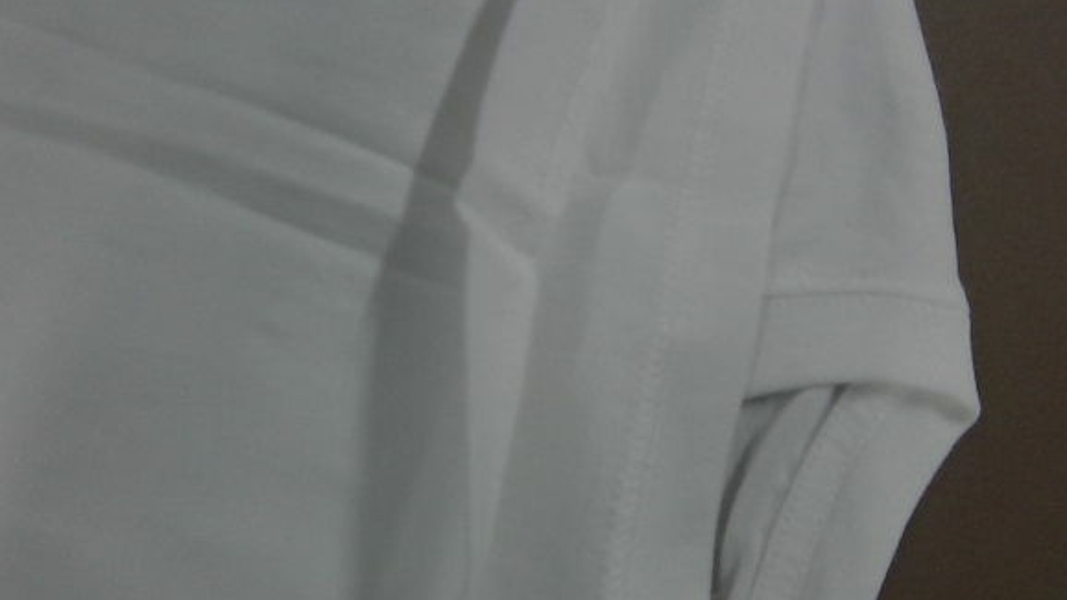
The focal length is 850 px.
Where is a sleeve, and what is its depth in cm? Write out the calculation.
Location: (861, 401)
Endpoints: (767, 287), (968, 324)
Size in pixels = sqrt((968 - 767)^2 + (324 - 287)^2) = 204 px
Real size ≈ 4.8 cm
Distance from the camera = focal length * real size / size in pixels = 850 * 4.8 / 204 = 20.0 cm
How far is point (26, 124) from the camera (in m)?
0.167
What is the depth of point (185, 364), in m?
0.164
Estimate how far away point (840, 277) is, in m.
0.190
